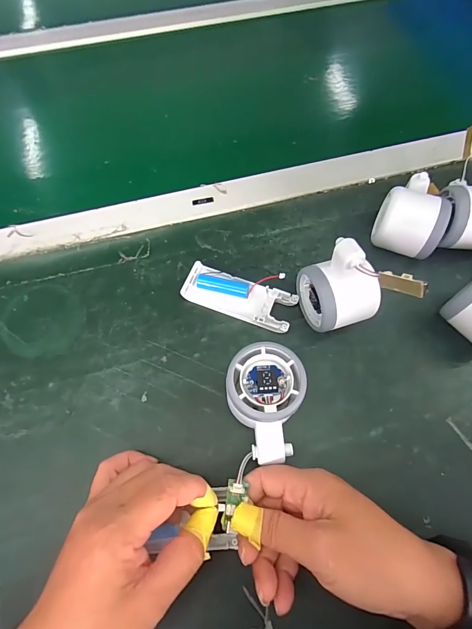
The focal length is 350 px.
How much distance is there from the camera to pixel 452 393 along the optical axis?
30.9 cm

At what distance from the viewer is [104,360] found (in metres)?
0.32

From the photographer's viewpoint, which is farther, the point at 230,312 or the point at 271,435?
the point at 230,312

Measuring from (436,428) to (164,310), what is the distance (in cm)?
25.9

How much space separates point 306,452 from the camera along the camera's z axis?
0.29m

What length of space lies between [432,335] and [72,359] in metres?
0.33

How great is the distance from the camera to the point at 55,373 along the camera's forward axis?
0.31 metres

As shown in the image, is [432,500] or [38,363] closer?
[432,500]

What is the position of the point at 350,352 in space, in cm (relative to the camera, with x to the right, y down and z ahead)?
(10.4, 3.5, 32.4)

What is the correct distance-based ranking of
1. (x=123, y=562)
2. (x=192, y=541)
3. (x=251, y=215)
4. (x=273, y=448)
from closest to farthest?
(x=123, y=562) → (x=192, y=541) → (x=273, y=448) → (x=251, y=215)

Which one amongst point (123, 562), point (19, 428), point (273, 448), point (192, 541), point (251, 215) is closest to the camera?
point (123, 562)

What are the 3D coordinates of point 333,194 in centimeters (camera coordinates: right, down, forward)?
(10.9, -13.5, 39.7)

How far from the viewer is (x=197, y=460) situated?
287 millimetres

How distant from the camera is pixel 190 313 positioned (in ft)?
1.11

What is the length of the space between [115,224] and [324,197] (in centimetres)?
23.0

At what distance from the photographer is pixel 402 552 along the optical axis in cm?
19.8

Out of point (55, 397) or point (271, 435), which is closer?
point (271, 435)

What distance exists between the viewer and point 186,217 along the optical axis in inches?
15.05

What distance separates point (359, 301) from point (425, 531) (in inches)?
7.04

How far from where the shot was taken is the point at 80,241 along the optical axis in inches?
14.44

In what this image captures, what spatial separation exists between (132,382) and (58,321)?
96 mm

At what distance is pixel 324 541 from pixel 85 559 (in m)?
0.13

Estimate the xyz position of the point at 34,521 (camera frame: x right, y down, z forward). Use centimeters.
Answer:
(-15.1, 15.5, 26.6)
